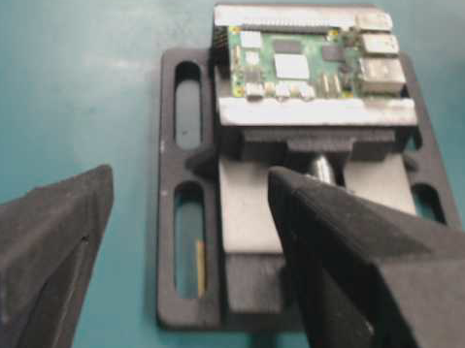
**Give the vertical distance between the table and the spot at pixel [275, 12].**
5.8 cm

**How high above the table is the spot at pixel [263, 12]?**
5.8 cm

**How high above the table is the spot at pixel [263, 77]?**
5.7 cm

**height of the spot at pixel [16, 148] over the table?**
0.0 cm

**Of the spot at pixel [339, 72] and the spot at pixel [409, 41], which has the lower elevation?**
The spot at pixel [409, 41]

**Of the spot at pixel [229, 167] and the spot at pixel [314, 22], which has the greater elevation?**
The spot at pixel [314, 22]

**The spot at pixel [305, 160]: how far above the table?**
4.2 cm

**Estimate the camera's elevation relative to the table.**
30.1 cm

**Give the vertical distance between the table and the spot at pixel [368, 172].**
3.0 cm

